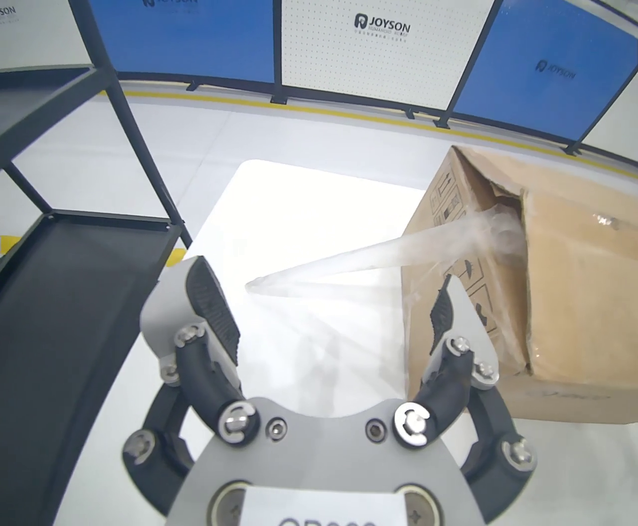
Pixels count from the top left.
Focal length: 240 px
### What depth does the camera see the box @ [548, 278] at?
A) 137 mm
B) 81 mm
A)

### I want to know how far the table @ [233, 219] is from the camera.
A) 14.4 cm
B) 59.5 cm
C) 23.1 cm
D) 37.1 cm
D)

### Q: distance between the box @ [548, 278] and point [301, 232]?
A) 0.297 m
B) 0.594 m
A)

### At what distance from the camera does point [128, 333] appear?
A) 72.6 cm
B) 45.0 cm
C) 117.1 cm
B)

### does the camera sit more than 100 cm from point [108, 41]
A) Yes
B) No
A)

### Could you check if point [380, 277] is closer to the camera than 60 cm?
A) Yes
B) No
A)

